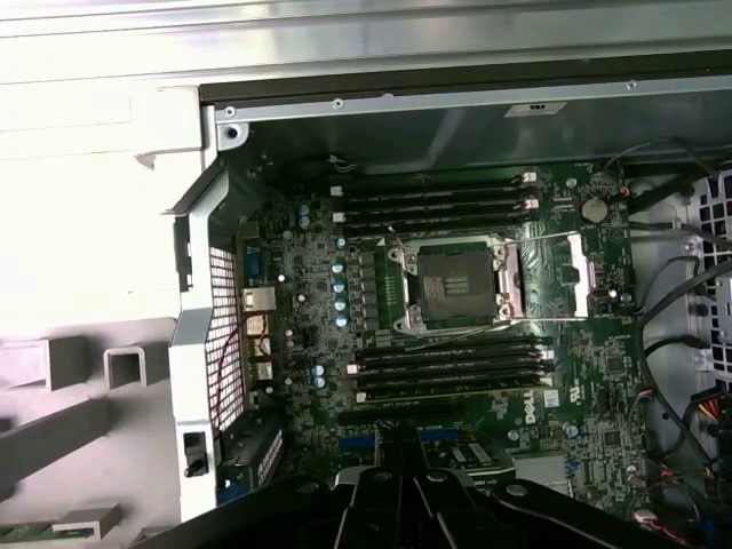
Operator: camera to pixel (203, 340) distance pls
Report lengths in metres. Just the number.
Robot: 0.205
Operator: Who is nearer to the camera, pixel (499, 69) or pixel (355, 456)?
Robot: pixel (499, 69)
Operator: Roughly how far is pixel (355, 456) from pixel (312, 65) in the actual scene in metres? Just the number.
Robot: 0.318
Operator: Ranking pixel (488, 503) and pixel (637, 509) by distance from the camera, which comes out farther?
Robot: pixel (637, 509)
